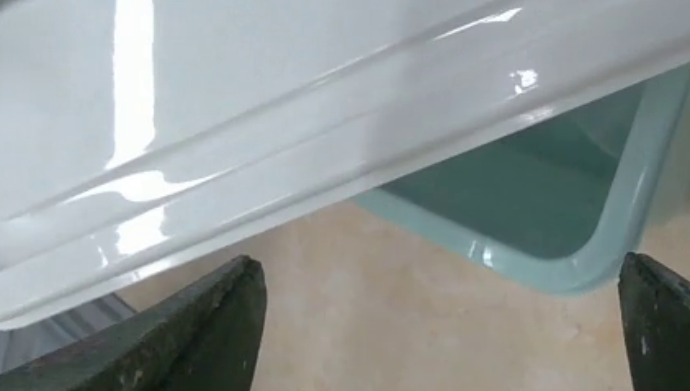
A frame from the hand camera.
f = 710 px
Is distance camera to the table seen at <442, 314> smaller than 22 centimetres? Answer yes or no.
No
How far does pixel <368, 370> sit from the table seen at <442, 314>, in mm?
74 millimetres
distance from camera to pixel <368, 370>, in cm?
48.4 centimetres
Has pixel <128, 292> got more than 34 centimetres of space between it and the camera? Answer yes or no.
Yes
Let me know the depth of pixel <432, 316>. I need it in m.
0.448 metres
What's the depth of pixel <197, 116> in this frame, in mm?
212 millimetres
